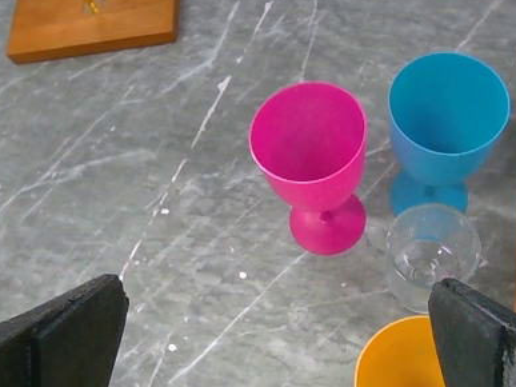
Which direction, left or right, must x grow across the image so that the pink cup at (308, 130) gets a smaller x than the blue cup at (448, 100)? Right.
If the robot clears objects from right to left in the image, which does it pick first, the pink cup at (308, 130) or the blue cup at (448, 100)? The blue cup.
